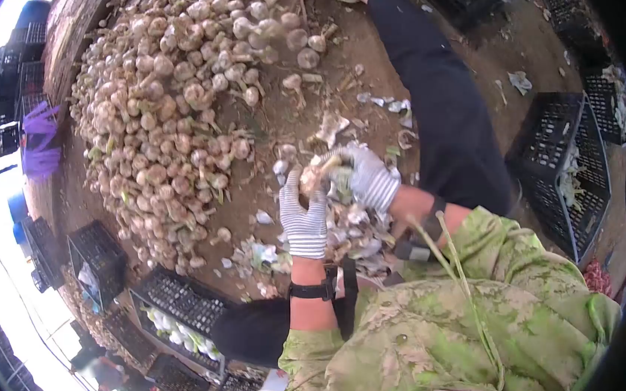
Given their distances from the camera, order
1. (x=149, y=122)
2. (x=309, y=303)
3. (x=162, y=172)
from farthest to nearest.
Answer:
(x=162, y=172)
(x=149, y=122)
(x=309, y=303)

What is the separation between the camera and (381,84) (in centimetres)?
48.7

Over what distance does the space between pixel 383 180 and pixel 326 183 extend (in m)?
0.087

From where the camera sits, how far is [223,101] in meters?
0.550

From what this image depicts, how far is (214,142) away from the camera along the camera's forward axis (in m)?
0.576

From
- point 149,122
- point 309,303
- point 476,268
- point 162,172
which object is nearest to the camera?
point 476,268

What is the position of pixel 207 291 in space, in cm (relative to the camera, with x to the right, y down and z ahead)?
(-40.7, 38.2, 77.6)

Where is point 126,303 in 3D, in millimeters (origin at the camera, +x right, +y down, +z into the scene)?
(-1247, 754, 1031)

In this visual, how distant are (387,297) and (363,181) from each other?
0.548 feet

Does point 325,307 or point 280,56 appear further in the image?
point 280,56

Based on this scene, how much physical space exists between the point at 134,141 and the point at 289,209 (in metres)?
0.504

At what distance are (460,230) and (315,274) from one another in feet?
0.723

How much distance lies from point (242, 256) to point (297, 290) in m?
0.439

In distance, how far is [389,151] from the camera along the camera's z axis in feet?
1.757

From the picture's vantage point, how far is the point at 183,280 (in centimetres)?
77.3

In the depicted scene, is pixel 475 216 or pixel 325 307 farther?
pixel 325 307

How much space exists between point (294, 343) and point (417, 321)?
21.0 cm

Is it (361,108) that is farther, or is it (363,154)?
(361,108)

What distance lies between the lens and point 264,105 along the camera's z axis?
1.806 ft

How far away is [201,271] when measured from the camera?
765 millimetres

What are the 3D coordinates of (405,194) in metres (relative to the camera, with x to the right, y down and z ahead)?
(0.132, -0.001, 0.307)

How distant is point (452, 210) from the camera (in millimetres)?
278

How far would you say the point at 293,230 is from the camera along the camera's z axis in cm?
34.3
